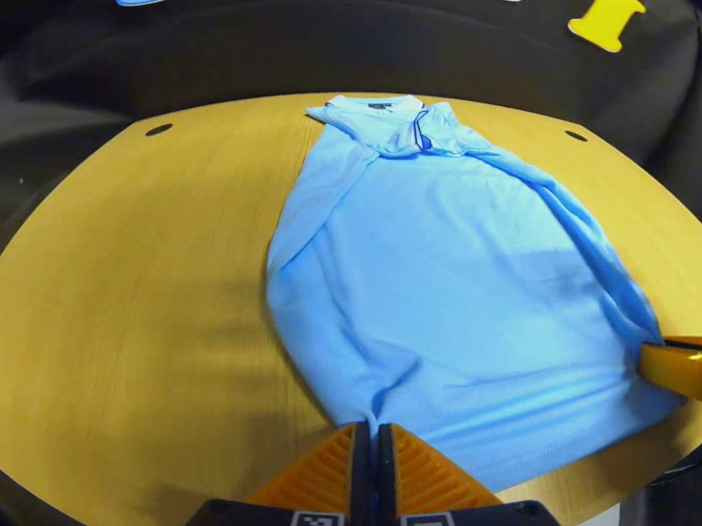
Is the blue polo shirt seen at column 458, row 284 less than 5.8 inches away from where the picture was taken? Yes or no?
No.
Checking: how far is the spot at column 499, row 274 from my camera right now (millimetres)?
Around 204 millimetres.
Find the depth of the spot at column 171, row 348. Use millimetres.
Around 161 millimetres.
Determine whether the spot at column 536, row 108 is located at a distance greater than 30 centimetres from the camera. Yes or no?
Yes.
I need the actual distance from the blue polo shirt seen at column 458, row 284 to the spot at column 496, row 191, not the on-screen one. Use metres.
Around 0.144 metres.
